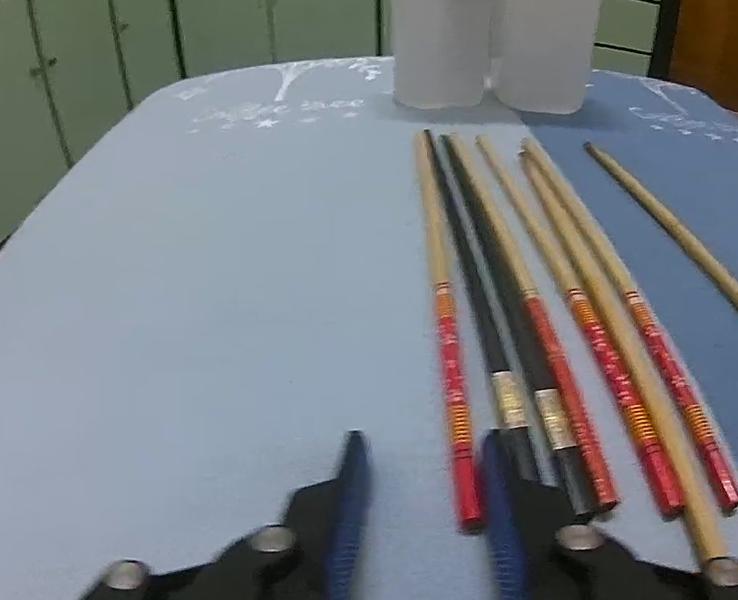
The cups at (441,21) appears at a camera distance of 29 centimeters.
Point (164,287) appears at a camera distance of 19 centimeters.
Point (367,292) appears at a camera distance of 18 centimeters.
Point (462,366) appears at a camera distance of 15 centimeters.
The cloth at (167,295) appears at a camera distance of 19 centimeters.
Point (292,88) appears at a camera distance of 38 centimeters.
